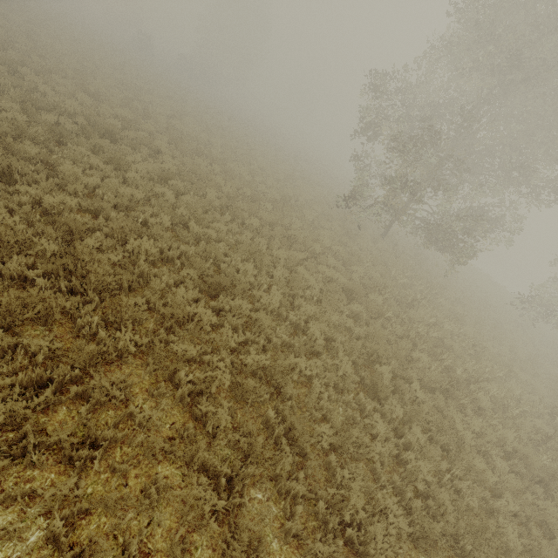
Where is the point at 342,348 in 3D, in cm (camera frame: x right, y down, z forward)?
(164, 180, 723)

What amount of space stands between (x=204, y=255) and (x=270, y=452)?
485 centimetres

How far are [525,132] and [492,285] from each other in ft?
54.4

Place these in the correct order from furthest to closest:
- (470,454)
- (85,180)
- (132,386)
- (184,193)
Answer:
(184,193)
(85,180)
(470,454)
(132,386)

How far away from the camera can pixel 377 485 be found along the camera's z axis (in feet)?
15.7

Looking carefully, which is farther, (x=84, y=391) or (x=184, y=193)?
(x=184, y=193)

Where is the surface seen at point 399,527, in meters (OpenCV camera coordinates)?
(1.85, 3.80, 4.27)

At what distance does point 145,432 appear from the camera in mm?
3943

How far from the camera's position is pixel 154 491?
3334mm

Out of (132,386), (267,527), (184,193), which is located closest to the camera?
(267,527)

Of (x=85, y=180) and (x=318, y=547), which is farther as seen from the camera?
(x=85, y=180)

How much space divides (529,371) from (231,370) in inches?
544

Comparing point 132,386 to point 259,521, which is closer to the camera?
point 259,521

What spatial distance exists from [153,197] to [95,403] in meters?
7.33

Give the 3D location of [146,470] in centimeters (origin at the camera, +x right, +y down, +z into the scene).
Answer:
(-172, 249, 362)

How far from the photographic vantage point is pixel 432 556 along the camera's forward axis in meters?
4.10

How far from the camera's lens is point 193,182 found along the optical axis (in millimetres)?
11438

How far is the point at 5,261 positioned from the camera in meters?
4.63

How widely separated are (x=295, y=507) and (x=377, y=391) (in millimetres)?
3362

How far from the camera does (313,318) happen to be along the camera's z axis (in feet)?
25.0

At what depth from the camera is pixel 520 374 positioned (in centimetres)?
1125

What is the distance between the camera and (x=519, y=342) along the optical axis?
15320 millimetres
